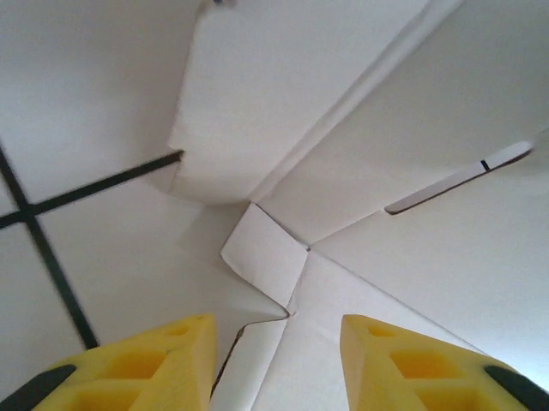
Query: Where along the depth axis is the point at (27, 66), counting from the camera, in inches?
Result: It's 4.5 inches away.
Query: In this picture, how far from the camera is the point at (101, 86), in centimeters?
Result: The depth is 12.2 centimeters.
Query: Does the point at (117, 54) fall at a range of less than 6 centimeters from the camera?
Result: No.
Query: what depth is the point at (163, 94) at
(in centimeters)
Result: I'd say 13.0 centimeters.
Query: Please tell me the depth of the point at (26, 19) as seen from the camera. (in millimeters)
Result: 119 millimeters, roughly.
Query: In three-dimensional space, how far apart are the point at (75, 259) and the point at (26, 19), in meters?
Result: Best guess: 0.088 meters.
